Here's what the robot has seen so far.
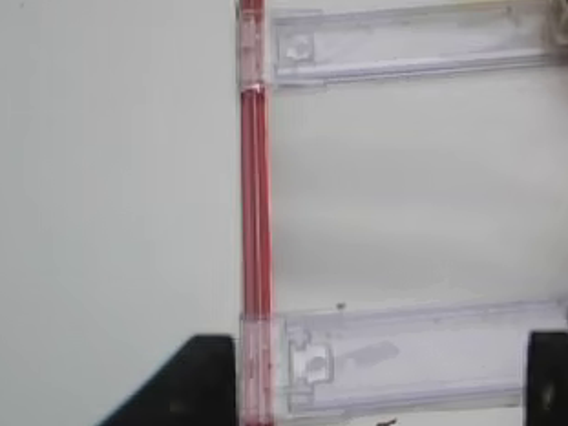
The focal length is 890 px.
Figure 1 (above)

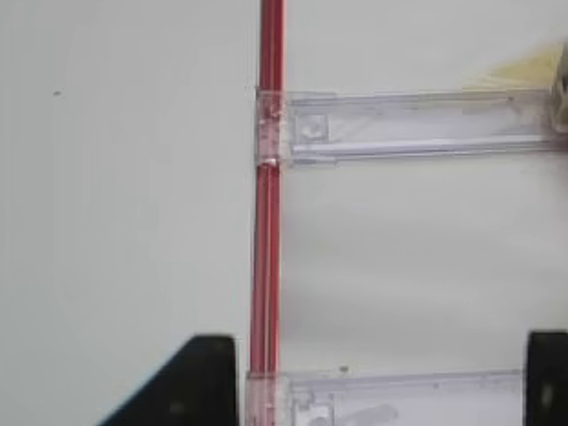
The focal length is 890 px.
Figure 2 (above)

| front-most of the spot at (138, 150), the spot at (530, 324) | The spot at (530, 324) |
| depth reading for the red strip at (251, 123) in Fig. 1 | 37 centimetres |
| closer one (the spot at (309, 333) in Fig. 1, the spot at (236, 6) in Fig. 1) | The spot at (309, 333) in Fig. 1 |
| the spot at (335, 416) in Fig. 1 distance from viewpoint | 32 centimetres |
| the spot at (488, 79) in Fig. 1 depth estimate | 37 centimetres |
